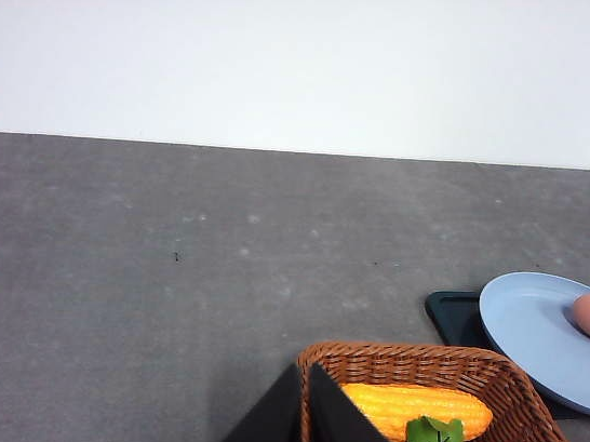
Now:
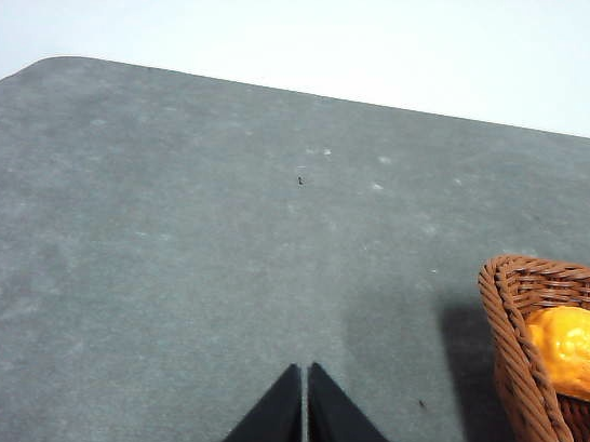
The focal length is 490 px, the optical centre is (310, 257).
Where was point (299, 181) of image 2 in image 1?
[176, 257]
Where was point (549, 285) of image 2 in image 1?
[350, 362]
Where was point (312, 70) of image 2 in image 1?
[188, 124]
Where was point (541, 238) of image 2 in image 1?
[375, 284]
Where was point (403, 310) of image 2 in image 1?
[256, 381]
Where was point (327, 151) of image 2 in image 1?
[202, 217]
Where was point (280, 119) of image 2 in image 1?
[159, 183]
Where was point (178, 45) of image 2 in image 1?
[55, 113]
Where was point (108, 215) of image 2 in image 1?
[4, 330]
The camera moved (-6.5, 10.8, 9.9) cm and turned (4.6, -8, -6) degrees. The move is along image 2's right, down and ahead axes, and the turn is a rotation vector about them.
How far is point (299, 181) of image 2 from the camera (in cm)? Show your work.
Same point in image 1: (176, 257)
Lens distortion: small
Corrected for the turn = (176, 257) rotated by (-4.6, 8, 6) degrees = (246, 286)
Parallax in y = 286 - 181 = 105 px
Pixels from centre = 286 - 257 = 29 px
Depth = (focal length · move down - pixels from centre · move ahead) / parallax = (490 · 10.8 - 29 · 9.9) / 105 = (5292 - 287.1) / 105 = 5004.9 / 105 = 47.7 cm
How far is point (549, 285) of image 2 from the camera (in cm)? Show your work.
Same point in image 1: (350, 362)
Lens distortion: small
Corrected for the turn = (350, 362) rotated by (-4.6, 8, 6) degrees = (408, 414)
Parallax in x = 408 - 549 = -141 px
Pixels from centre = 408 - 310 = 98 px
Depth = (focal length · move right - pixels from centre · move ahead) / parallax = (490 · (-6.5) - 98 · 9.9) / (-141) = (-3185 - 970.2) / (-141) = -4155.2 / (-141) = 29.5 cm
